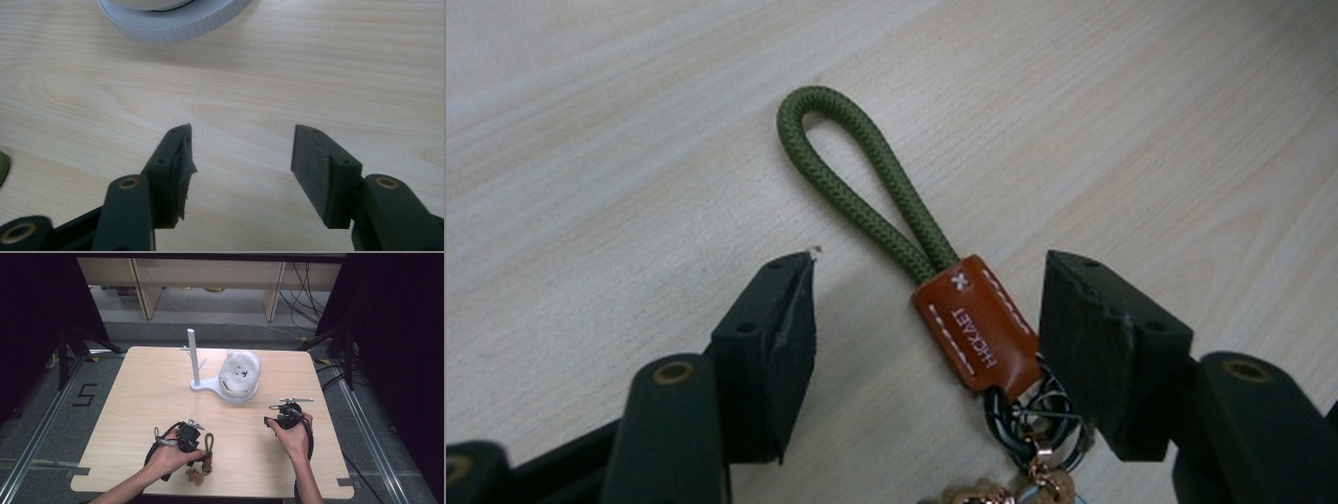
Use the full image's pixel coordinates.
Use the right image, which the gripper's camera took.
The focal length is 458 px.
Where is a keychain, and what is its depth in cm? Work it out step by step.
Pixel: (952, 305)
Edge pixels: (798, 90), (1076, 465)
Span in the image = sqrt((1076 - 798)^2 + (465 - 90)^2) = 467 px
Actual span ≈ 12.9 cm
Depth = focal length * actual span / span in the image = 458 * 12.9 / 467 = 12.7 cm
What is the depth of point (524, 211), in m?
0.118
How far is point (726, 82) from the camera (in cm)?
13.5
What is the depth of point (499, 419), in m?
0.107
